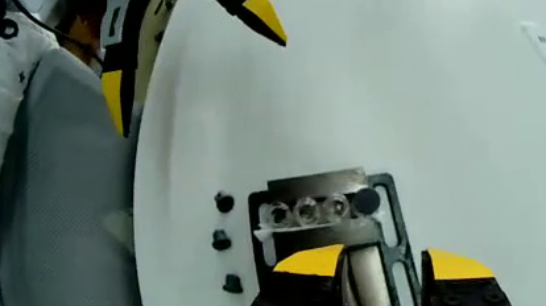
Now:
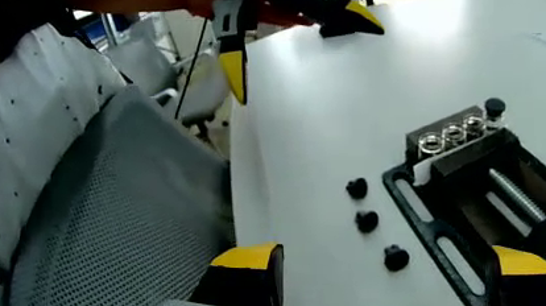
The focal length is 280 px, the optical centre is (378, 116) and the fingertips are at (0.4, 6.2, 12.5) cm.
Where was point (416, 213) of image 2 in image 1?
[263, 252]
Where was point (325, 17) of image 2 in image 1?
[226, 3]
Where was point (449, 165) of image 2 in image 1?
[292, 242]
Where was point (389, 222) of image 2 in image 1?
[240, 248]
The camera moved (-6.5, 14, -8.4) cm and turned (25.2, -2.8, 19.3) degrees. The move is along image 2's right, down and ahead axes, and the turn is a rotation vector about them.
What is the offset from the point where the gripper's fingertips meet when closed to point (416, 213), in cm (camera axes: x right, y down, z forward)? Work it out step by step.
In image 1: (263, 252)
Lens distortion: too large to triangulate
Estimated depth ≈ 22.1 cm
Right of the camera ≈ 3.1 cm
Down from the camera ≈ 8.0 cm
Offset = (right, down, depth) − fingertips = (3.1, 8.0, 22.1) − (0.4, 6.2, 12.5) = (2.7, 1.8, 9.6) cm
Between the fingers? no
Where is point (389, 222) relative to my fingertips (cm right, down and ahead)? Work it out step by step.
In image 1: (240, 248)
Lens distortion: too large to triangulate
Estimated depth ≈ 22.0 cm
Right of the camera ≈ 0.9 cm
Down from the camera ≈ 8.7 cm
Offset = (right, down, depth) − fingertips = (0.9, 8.7, 22.0) − (0.4, 6.2, 12.5) = (0.5, 2.5, 9.5) cm
Between the fingers? no
